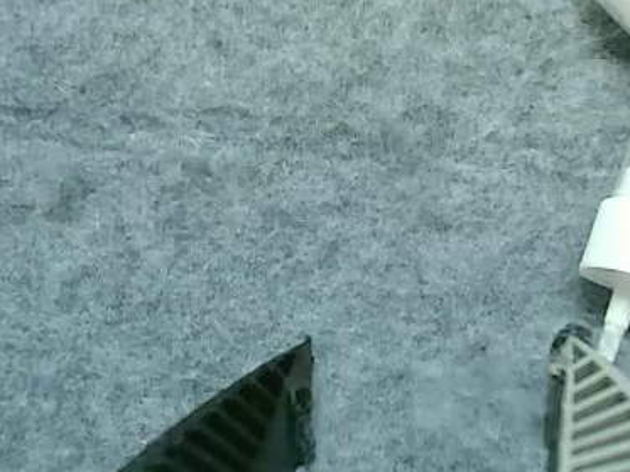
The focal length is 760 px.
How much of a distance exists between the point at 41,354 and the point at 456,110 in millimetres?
118

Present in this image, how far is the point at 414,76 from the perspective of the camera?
18.7cm

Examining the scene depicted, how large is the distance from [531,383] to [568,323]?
1.6 cm

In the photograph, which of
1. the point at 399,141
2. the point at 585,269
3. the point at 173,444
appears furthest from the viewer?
the point at 399,141

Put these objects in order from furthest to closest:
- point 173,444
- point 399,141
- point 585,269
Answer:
point 399,141 → point 585,269 → point 173,444

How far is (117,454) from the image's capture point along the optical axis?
0.185 m

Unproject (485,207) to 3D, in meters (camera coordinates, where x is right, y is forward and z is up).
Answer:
(0.041, 0.180, 0.007)

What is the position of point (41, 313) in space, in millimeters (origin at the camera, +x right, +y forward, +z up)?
(-68, 194, -19)

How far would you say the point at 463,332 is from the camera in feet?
0.577

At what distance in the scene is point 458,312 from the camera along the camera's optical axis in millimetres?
177

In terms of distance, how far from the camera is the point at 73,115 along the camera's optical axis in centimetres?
20.0

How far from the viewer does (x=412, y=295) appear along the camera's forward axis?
0.179 m

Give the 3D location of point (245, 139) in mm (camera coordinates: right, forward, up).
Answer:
(-17, 192, 24)

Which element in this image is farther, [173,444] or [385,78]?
[385,78]

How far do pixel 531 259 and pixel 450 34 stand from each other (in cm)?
5.9

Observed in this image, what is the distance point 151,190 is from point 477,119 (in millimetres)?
83

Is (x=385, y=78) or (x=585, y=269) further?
(x=385, y=78)

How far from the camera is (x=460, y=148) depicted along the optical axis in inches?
7.20

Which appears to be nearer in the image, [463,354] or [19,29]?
[463,354]

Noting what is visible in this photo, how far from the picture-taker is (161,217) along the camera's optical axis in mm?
192

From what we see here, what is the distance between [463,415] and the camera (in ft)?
0.568

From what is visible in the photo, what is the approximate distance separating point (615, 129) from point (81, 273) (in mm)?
134

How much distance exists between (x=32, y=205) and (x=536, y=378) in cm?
13.1
